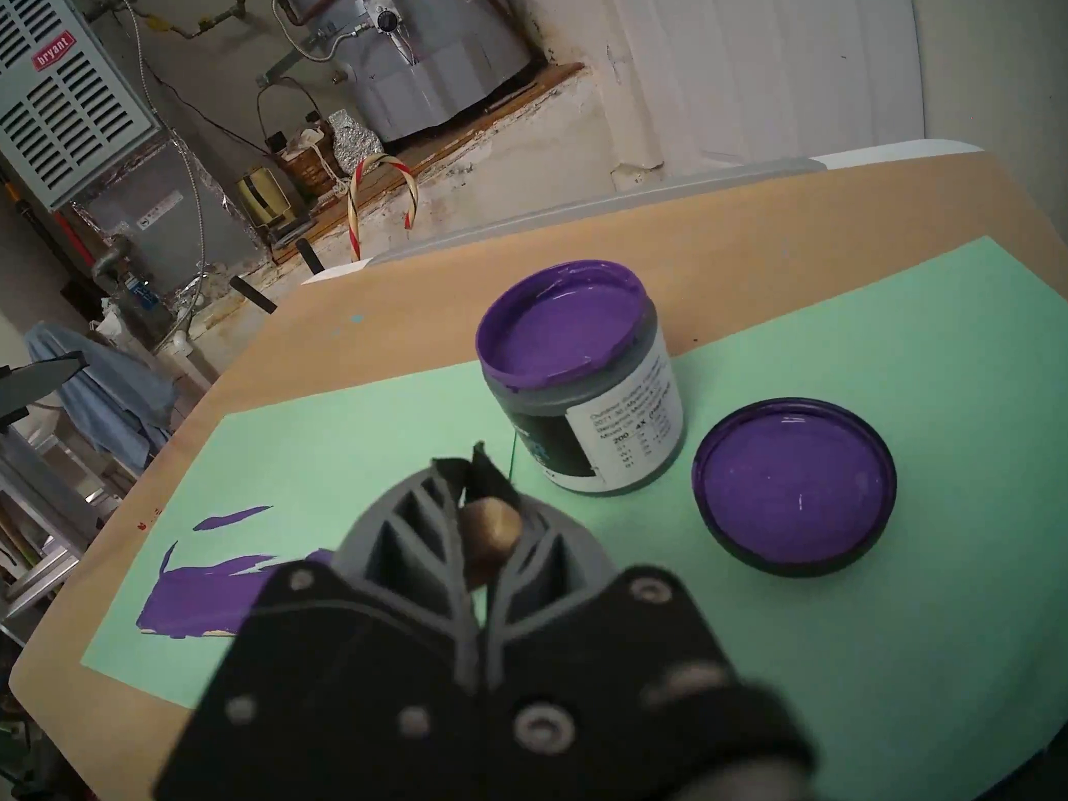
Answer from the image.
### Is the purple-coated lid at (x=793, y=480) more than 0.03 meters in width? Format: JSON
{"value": true}

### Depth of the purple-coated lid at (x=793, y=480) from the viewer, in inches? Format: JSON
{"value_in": 6.8}

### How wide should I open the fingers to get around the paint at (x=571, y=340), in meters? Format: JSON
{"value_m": 0.065}

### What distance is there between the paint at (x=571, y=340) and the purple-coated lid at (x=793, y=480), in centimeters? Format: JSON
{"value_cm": 9.9}

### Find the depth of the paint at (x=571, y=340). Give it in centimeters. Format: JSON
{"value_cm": 19.5}

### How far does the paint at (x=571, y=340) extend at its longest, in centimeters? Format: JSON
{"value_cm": 10.0}

